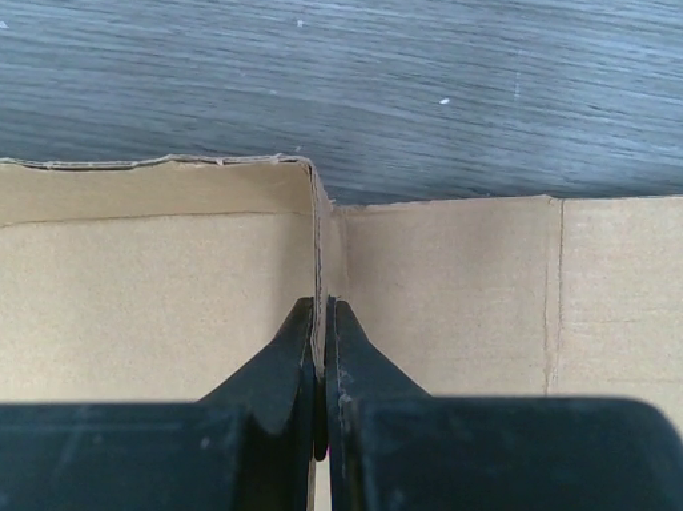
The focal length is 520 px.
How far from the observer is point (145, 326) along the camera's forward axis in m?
0.18

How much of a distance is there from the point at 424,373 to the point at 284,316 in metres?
0.05

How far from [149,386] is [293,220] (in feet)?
0.27

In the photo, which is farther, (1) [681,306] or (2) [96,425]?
(1) [681,306]

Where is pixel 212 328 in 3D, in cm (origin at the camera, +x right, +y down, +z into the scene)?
(-4.5, 2.5, 18.3)

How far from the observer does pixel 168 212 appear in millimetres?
176

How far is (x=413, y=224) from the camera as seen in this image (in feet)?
0.57

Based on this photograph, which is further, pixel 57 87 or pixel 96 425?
pixel 57 87

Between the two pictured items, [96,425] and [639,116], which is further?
[639,116]

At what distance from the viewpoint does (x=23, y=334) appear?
18.8 centimetres

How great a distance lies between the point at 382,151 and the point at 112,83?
0.314 feet

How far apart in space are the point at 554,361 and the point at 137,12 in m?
0.18

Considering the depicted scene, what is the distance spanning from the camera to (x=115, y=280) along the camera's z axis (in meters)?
0.18

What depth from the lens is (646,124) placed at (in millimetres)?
166

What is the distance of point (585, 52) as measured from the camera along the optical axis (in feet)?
0.54

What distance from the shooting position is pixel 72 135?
0.18 m

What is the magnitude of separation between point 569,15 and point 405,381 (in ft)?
0.45

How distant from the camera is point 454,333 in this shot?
180 millimetres

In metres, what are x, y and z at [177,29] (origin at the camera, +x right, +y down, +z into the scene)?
(-0.055, -0.076, 0.172)

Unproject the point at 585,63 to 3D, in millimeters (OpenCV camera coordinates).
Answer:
(77, -61, 164)

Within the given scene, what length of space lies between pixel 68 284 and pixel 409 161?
0.417 ft
